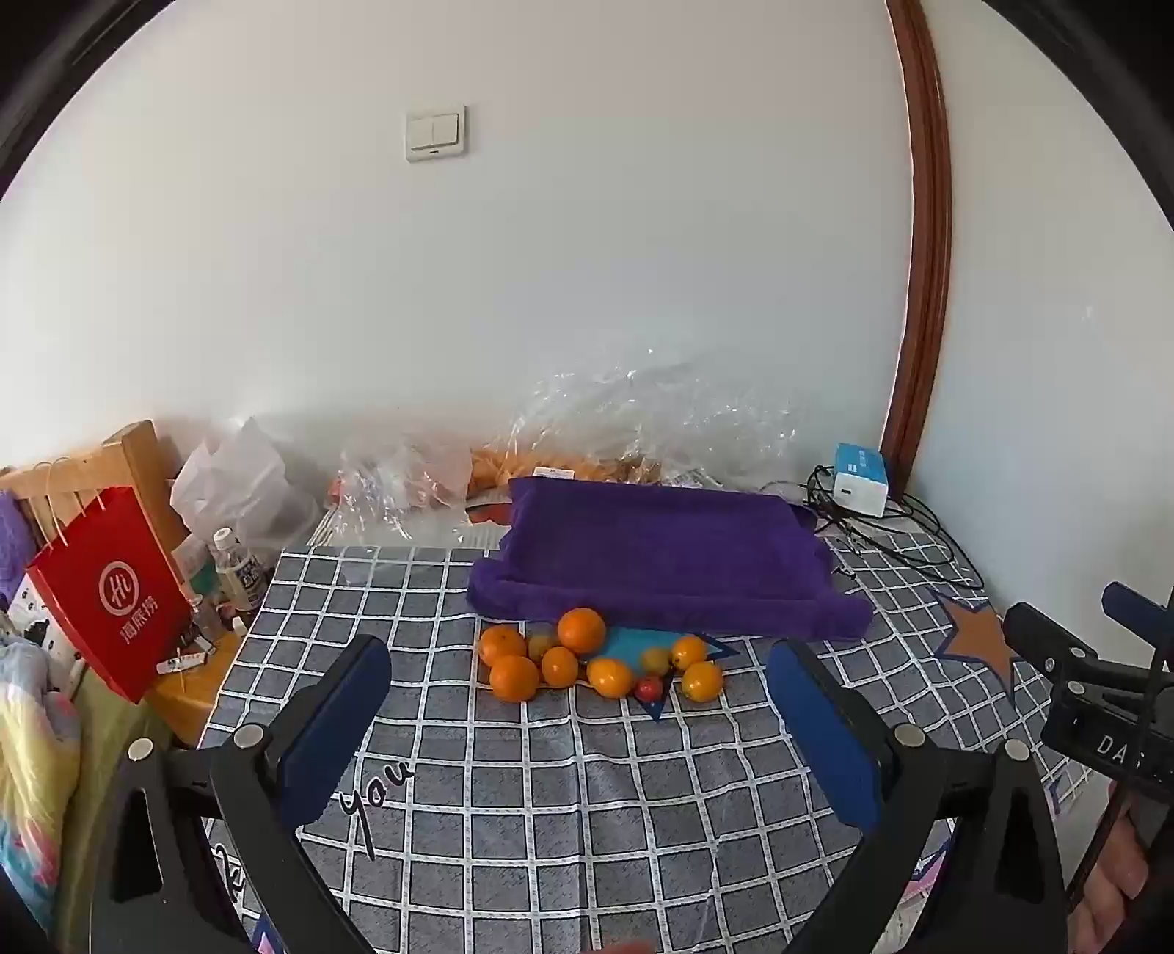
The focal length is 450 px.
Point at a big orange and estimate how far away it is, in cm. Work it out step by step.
Position in the image: (580, 627)
Endpoints: (557, 631), (605, 631)
Size in the image = 605 - 557 = 48 px
Real size ≈ 4.2 cm
Distance from the camera = focal length * real size / size in the image = 450 * 4.2 / 48 = 39.4 cm
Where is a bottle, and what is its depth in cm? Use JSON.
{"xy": [242, 577], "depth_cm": 47.4}
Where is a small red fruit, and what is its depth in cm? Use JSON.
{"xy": [650, 687], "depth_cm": 34.0}
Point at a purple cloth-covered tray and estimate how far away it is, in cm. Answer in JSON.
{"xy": [654, 558], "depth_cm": 50.2}
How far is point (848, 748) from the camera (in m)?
0.066
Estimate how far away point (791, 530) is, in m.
0.503
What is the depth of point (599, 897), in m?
0.208
